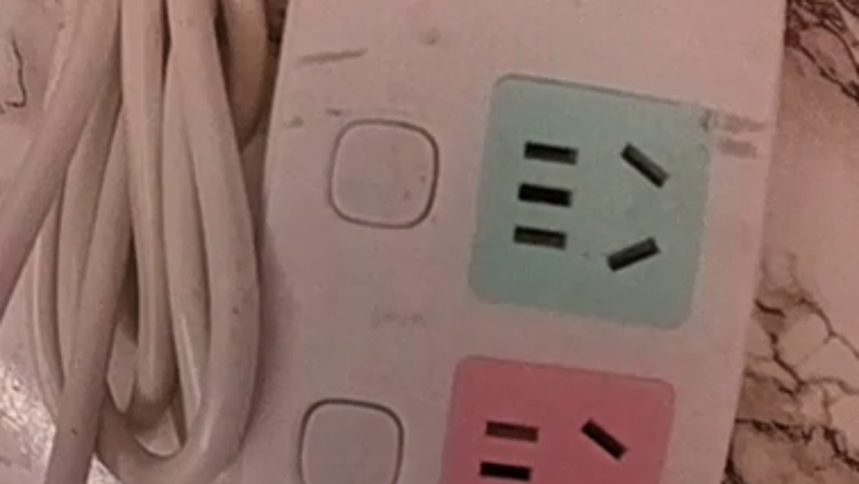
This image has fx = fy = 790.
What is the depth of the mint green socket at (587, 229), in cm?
11.8
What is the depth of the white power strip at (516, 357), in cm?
12.1
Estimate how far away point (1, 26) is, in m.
0.137
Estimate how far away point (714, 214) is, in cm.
11.2
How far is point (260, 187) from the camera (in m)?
0.118
